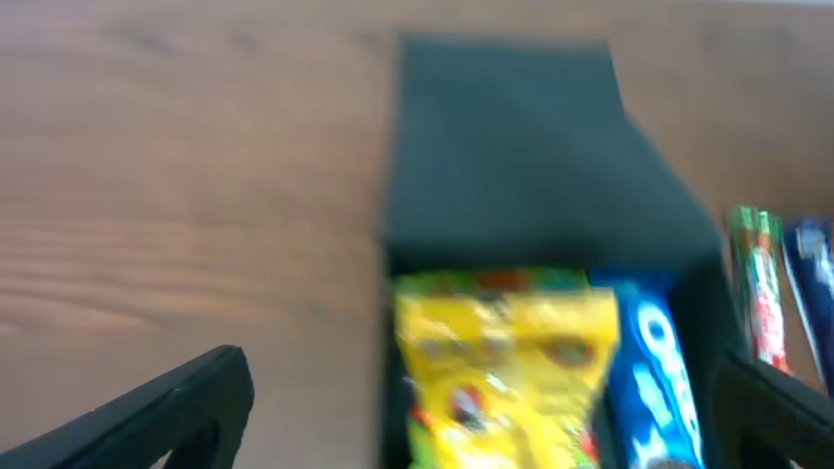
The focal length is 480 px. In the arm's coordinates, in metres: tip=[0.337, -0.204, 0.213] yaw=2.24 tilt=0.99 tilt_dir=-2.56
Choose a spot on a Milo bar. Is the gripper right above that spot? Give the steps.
Milo bar: at (822, 299)
Spot straight below the gripper: (429, 440)
Offset right in the image: about 0.276 m
Offset up in the image: about 0.097 m
Image right, in the arm's axes = (cos(yaw), sin(yaw)) = (cos(2.24), sin(2.24)) = (-0.620, 0.784)
Image up, in the arm's axes = (-sin(yaw), cos(yaw)) = (-0.784, -0.620)
Move = offset right * image right + offset up * image up = 0.276 * (-0.620, 0.784) + 0.097 * (-0.784, -0.620) = (-0.247, 0.156) m
Target = tip + move = (0.337, -0.204) + (-0.247, 0.156) = (0.090, -0.048) m
Distance to move = sqrt((-0.247)^2 + 0.156^2) = 0.292 m
Lined up (within 0.02 m)? 0.292 >= 0.02, so no
